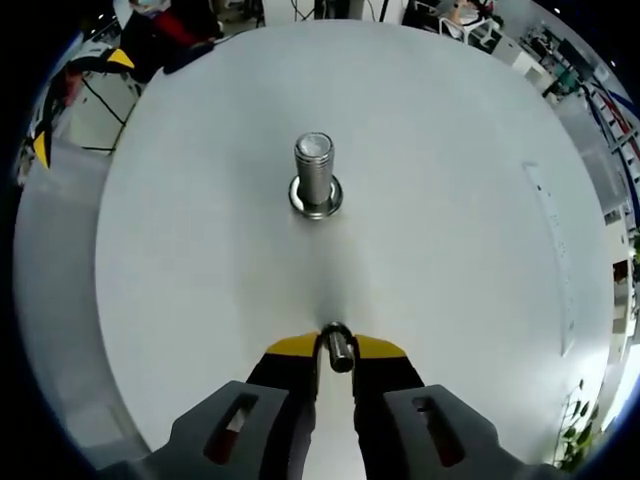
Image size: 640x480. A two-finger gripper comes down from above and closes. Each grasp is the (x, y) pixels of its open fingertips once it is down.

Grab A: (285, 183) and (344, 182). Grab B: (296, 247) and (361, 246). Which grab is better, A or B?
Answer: A

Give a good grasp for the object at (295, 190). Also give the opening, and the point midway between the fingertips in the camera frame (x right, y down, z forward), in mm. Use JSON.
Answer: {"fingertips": [[280, 178], [350, 180]], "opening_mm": 41, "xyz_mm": [-8, -39, 120]}

